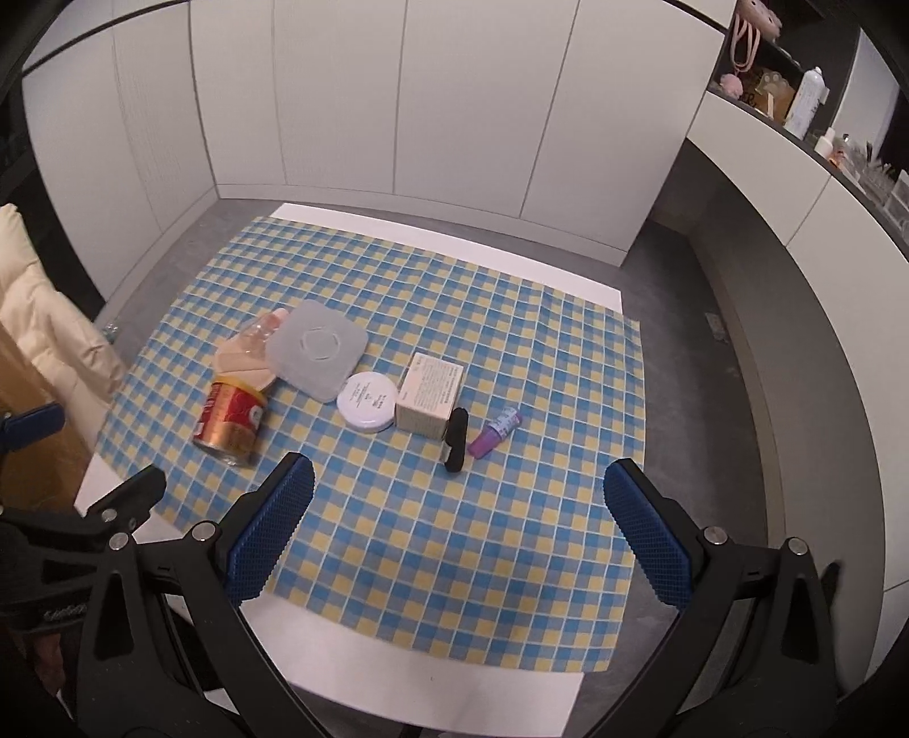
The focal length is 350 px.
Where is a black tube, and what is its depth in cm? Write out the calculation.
Position in the image: (456, 433)
Edge pixels: (452, 473), (458, 407)
Size in pixels = sqrt((458 - 452)**2 + (473 - 407)**2) = 66 px
Real size ~ 5.3 cm
Distance from the camera = focal length * real size / size in pixels = 350 * 5.3 / 66 = 28.1 cm
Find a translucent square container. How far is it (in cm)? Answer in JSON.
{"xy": [317, 348], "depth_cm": 30.2}
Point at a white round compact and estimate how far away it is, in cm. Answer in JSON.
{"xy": [367, 401], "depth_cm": 30.1}
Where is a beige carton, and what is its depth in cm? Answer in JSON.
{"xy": [430, 395], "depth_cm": 27.2}
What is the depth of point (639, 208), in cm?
102.2
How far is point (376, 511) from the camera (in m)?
0.263
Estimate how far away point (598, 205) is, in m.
1.064
